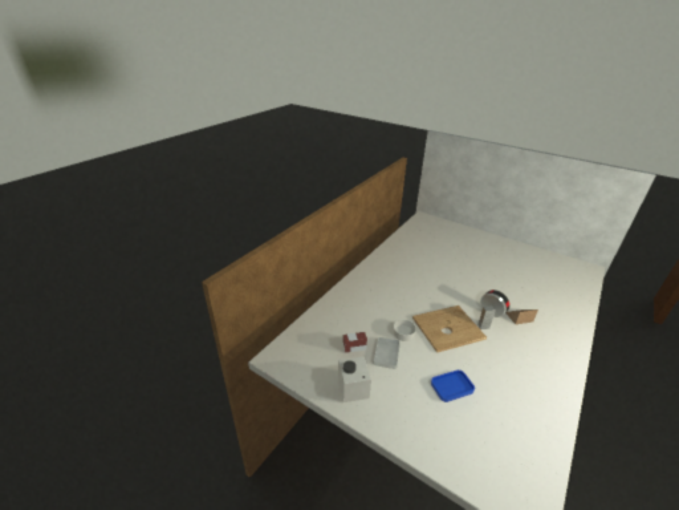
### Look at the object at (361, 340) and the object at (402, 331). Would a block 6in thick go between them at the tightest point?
No

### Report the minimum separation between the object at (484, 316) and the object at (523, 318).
4in

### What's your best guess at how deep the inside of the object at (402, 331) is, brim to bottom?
1in

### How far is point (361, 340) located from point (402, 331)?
6in

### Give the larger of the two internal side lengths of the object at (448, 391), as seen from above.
4in

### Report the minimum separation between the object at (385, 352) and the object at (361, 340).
1in

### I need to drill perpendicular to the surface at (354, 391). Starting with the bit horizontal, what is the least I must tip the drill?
0 deg

